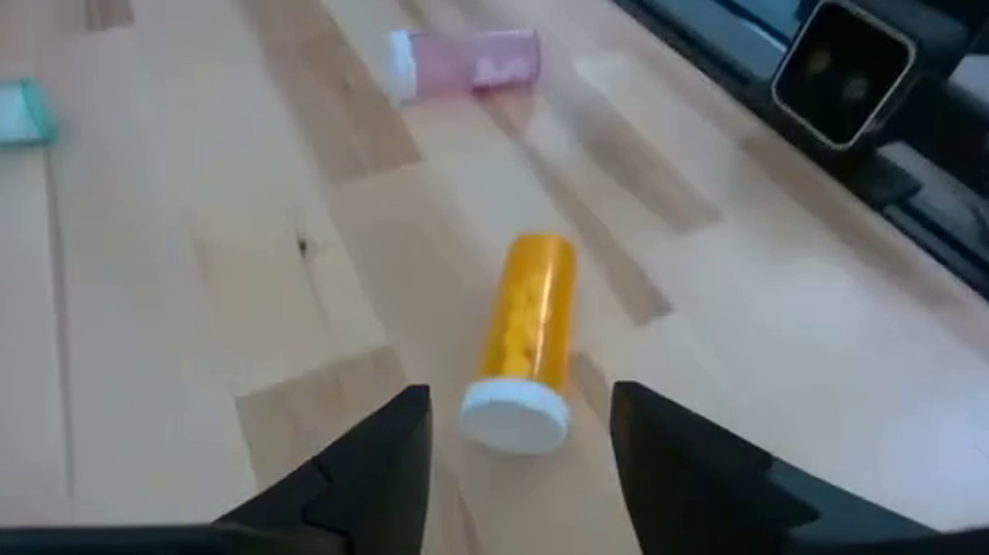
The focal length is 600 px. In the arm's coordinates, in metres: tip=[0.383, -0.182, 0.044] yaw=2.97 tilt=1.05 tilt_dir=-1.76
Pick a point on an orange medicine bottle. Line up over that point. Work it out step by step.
Orange medicine bottle: pixel (515, 410)
Spot straight below the gripper: (501, 514)
Gap right in the image ≈ 0.002 m
Gap up in the image ≈ 0.016 m
Image right, in the arm's axes = (cos(yaw), sin(yaw)) = (cos(2.97), sin(2.97)) = (-0.985, 0.171)
Image up, in the arm's axes = (-sin(yaw), cos(yaw)) = (-0.171, -0.985)
Move = gap right * image right + gap up * image up = 0.002 * (-0.985, 0.171) + 0.016 * (-0.171, -0.985) = (-0.005, -0.015) m
Target = tip + move = (0.383, -0.182) + (-0.005, -0.015) = (0.378, -0.197) m
Length of the move = sqrt((-0.005)^2 + (-0.015)^2) = 0.016 m
Lined up before moving (within 0.02 m)? 0.016 < 0.02, so yes
